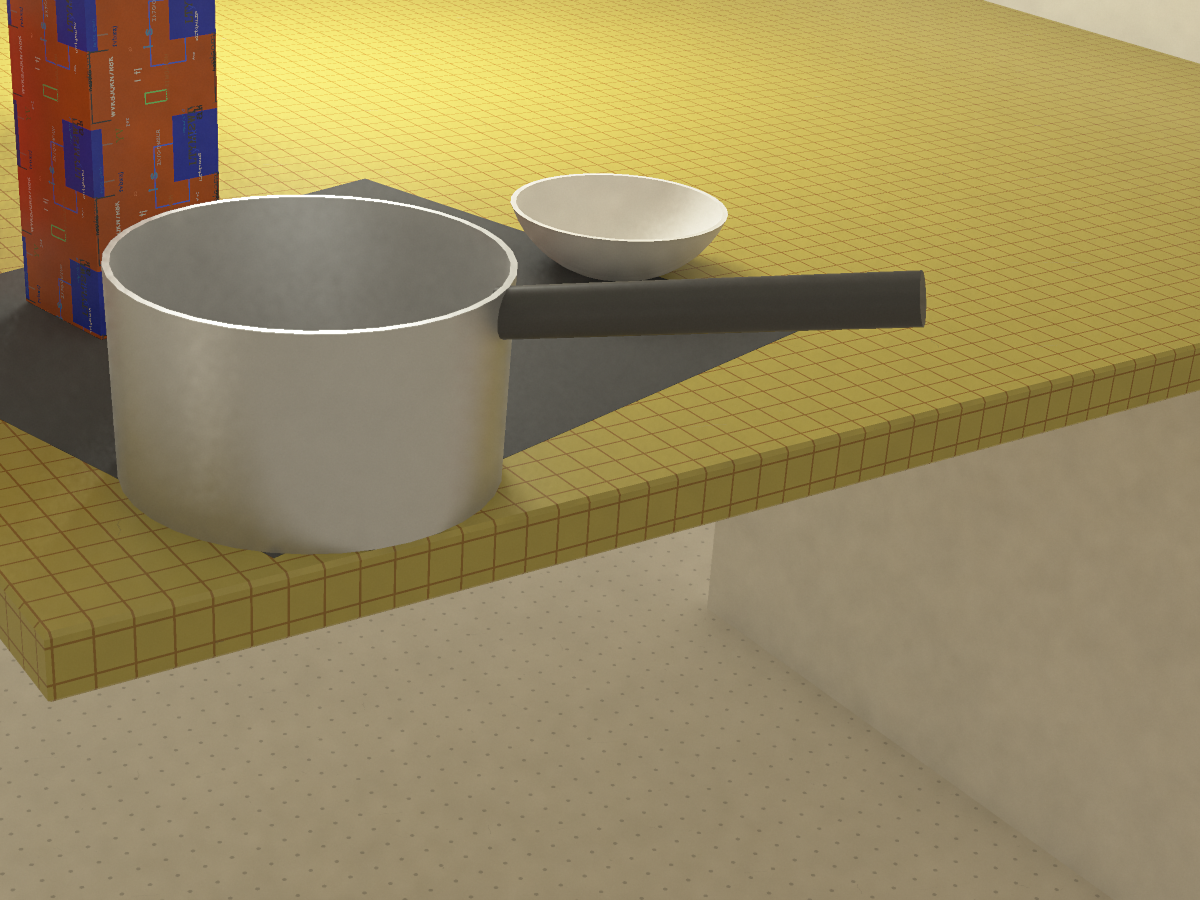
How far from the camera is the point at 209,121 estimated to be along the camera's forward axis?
0.96m

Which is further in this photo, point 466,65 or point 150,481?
point 466,65

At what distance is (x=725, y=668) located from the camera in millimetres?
2307

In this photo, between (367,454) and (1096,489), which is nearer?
(367,454)

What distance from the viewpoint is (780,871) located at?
195.7 centimetres

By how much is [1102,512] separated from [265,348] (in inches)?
50.53

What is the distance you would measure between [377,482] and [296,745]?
1.40 metres

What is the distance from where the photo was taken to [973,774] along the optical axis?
208.6 cm

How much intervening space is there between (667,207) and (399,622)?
51.18 inches

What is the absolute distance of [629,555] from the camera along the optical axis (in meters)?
2.55

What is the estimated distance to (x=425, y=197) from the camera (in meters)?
1.20

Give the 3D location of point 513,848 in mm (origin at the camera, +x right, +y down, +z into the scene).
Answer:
(-87, 401, 1965)

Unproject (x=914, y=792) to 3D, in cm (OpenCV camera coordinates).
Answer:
(33.8, 36.8, 209.8)

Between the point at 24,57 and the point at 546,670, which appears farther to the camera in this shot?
the point at 546,670

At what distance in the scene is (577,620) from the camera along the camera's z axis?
2.39 m

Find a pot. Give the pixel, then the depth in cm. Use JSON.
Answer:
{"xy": [371, 396], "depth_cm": 74.9}

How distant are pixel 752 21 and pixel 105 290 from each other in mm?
1035

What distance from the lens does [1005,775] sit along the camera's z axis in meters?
2.04
